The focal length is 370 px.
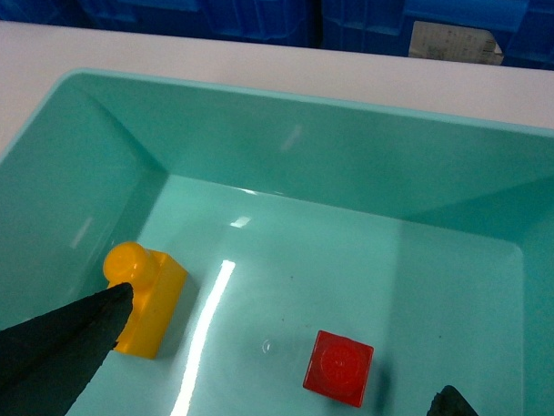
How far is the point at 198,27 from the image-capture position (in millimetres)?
443

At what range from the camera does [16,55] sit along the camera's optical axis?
417 mm

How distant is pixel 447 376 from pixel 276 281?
11.8cm

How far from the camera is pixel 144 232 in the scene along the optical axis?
0.279m

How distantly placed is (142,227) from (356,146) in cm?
17.4

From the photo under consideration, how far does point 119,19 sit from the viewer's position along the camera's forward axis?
455 millimetres

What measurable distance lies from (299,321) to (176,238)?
0.111 metres

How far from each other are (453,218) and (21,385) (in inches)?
8.89

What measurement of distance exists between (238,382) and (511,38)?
1.293 ft

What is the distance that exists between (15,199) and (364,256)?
210 millimetres

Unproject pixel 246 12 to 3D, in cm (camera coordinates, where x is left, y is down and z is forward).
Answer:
(3.4, -21.5, 40.7)

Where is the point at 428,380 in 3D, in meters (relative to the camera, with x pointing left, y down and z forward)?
(-0.088, 0.100, 0.206)

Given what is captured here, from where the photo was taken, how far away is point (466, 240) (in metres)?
0.234

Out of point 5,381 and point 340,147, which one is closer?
point 5,381

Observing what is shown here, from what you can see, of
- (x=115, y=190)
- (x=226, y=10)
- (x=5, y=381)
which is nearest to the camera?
(x=5, y=381)

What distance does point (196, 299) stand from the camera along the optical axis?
0.821ft

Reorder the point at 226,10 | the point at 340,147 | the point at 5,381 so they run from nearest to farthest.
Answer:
the point at 5,381, the point at 340,147, the point at 226,10

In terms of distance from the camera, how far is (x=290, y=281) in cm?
24.6

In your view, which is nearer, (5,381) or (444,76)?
(5,381)

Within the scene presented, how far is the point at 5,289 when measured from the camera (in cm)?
20.0

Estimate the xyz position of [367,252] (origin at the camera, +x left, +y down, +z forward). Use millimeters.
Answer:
(-61, 30, 244)

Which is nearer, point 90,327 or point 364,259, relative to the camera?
point 90,327

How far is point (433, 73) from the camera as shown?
0.300m
